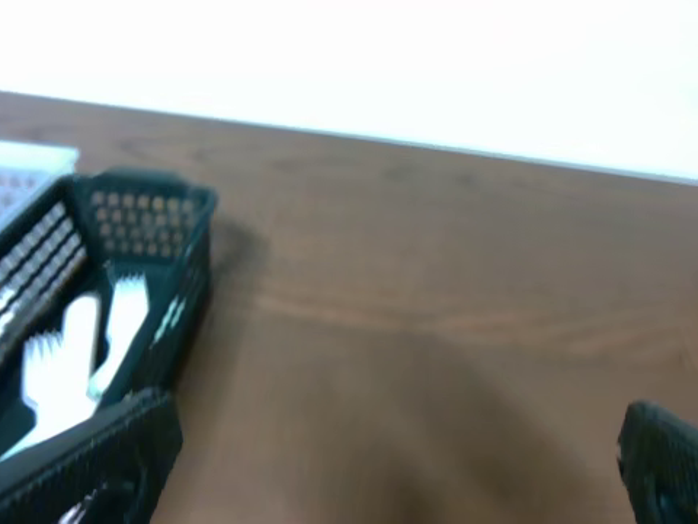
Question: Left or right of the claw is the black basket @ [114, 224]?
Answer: left

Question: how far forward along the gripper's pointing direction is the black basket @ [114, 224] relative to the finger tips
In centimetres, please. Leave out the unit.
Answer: 30.0

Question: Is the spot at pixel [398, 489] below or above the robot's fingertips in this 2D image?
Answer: below

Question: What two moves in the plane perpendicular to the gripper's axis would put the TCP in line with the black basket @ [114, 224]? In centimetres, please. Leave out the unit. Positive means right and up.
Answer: (-24.0, -6.6)

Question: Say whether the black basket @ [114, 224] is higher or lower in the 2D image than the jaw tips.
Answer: higher

